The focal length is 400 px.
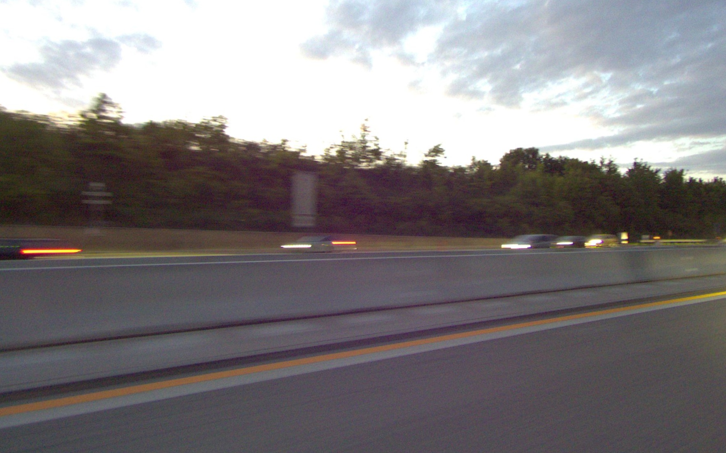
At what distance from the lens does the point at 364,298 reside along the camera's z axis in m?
6.53

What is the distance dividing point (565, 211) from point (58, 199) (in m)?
56.3

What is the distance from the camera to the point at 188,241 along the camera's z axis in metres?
30.4

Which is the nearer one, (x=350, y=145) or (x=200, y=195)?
(x=200, y=195)

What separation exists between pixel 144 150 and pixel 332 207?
17504mm

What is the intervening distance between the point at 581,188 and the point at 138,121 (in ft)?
188

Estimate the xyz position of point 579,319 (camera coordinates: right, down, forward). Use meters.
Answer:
(3.55, 1.47, 6.61)

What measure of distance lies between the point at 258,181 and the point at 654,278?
37.1m

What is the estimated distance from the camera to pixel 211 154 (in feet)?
131

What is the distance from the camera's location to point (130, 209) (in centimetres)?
3165

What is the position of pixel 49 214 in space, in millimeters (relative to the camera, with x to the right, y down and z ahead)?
(-21707, -831, 28002)

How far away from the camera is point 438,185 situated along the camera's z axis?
53.9m

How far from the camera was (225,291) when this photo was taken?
553cm

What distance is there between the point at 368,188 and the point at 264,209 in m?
10.5

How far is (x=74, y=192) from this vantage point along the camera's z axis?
97.6ft

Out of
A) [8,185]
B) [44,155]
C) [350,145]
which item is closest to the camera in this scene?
[8,185]

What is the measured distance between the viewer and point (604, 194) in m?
60.6

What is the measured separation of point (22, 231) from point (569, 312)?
31.5 meters

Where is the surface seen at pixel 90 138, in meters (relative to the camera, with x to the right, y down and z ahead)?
(-25.07, -7.79, 37.20)

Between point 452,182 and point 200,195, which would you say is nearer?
point 200,195

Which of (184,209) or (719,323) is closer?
(719,323)

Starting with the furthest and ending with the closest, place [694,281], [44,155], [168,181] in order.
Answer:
1. [168,181]
2. [44,155]
3. [694,281]

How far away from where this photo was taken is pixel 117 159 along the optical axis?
3630 cm
